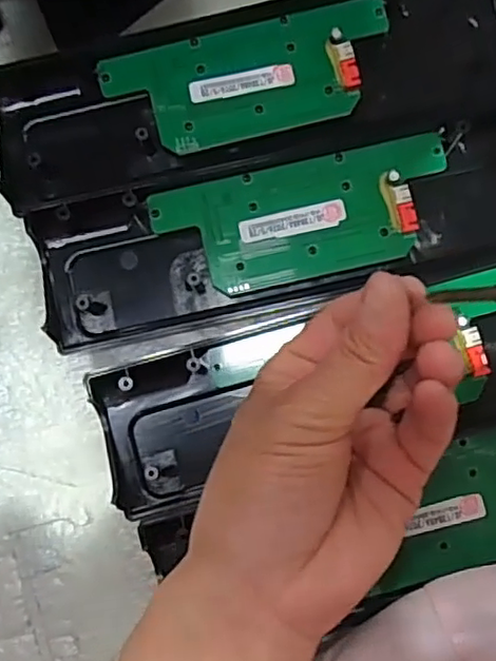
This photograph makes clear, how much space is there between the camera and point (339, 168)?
30.0 cm

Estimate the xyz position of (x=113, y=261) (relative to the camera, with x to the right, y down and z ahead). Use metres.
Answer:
(-0.064, -0.033, 0.307)

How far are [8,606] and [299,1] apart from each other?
0.315m

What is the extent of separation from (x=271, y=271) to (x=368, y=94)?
9.7 centimetres

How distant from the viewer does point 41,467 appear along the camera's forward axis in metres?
0.300

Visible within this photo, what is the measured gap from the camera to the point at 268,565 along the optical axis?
0.192 meters

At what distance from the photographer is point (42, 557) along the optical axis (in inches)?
11.67

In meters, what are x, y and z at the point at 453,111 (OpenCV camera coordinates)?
(0.098, -0.104, 0.305)

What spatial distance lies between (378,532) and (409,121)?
0.195 meters

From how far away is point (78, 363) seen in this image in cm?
30.5

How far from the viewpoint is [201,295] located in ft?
0.991

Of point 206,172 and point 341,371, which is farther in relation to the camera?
point 206,172

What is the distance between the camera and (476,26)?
0.308 metres

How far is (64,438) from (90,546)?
5.1cm

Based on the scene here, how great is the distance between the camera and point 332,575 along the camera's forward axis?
198 millimetres

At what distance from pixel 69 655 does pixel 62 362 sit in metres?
0.132

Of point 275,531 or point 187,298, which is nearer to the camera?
point 275,531

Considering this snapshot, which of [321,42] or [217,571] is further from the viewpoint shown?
[321,42]

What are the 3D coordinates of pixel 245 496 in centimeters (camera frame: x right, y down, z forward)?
(-0.1, 5.0, 19.4)

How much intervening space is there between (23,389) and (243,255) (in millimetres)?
121

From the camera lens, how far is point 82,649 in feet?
0.946
